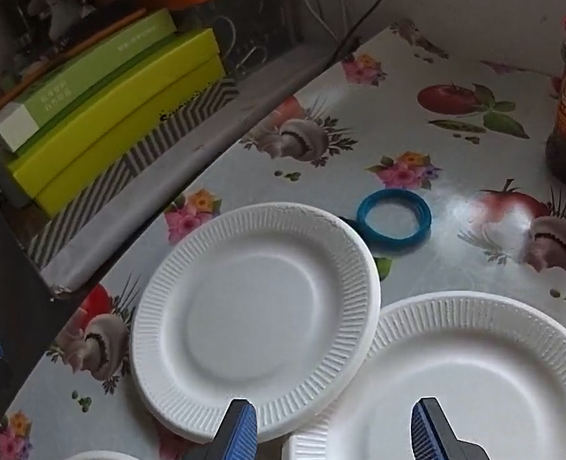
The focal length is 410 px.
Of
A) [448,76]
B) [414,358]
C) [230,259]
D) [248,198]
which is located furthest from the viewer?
[448,76]

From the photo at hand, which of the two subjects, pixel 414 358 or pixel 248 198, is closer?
pixel 414 358

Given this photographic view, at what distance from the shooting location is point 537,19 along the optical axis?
1.130ft

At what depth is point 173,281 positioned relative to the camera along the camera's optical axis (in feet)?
0.975

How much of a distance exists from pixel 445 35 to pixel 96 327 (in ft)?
1.661

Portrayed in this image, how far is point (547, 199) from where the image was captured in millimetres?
269

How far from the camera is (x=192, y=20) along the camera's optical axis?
45.5 centimetres

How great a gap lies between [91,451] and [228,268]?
0.553 ft

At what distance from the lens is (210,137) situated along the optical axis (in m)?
0.462

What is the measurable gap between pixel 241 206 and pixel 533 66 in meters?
0.377

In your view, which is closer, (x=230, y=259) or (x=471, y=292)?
(x=471, y=292)

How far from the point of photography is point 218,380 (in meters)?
0.241

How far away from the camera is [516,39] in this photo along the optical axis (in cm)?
38.4

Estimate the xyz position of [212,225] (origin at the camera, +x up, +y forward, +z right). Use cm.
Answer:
(0.4, 31.4, -5.5)

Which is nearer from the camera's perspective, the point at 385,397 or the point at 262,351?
the point at 385,397

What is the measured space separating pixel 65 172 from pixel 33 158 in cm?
4.1

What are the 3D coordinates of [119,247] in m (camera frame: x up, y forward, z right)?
(-0.013, 0.411, -0.175)

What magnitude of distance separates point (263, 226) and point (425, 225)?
0.118 m

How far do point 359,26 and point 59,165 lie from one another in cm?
41.9

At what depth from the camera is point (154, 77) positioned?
42.2cm

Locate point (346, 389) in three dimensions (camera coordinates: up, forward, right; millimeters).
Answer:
(-88, 211, 35)

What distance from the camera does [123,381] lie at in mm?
264

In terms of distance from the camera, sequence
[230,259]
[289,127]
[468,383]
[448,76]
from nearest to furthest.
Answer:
[468,383], [230,259], [289,127], [448,76]
